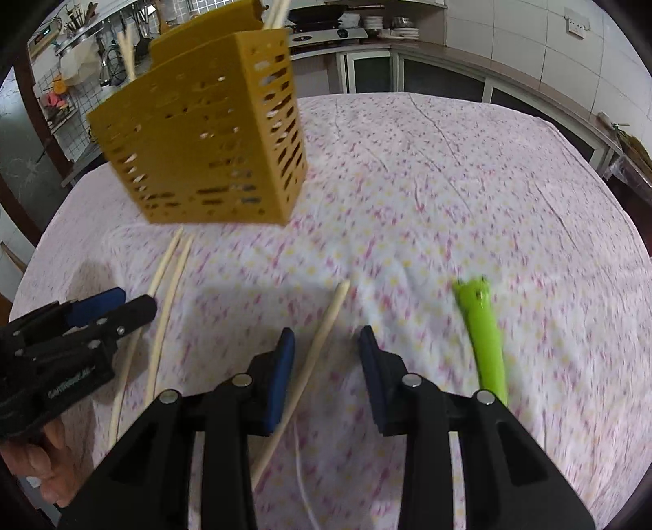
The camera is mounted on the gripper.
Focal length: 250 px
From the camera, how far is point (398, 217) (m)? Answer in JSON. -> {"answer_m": 0.167}
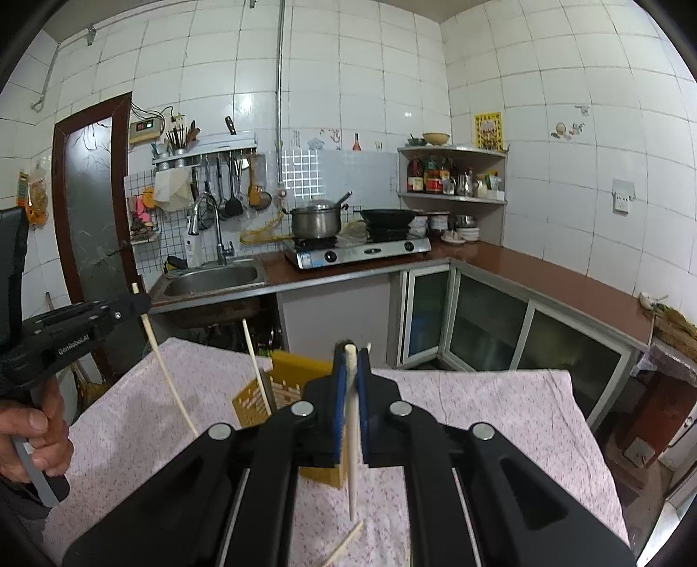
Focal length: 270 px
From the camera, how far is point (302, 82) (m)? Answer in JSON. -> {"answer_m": 1.279}
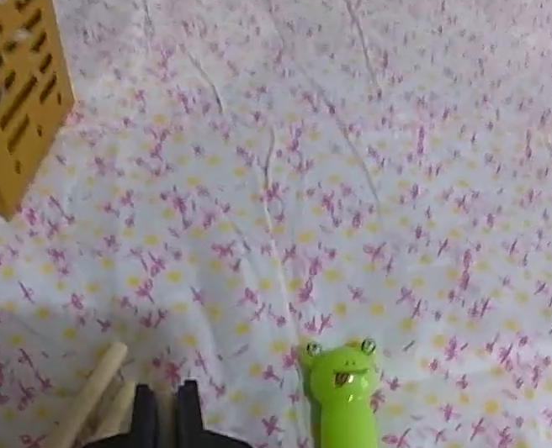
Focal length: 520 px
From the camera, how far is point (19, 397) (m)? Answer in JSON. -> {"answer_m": 0.135}
